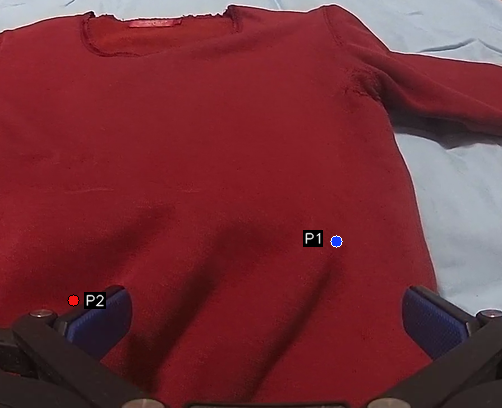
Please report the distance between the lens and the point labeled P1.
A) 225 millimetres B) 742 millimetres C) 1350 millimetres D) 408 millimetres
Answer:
A
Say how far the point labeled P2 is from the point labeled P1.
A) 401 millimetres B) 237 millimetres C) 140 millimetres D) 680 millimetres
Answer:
C
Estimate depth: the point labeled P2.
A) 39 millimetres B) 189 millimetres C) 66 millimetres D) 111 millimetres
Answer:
B
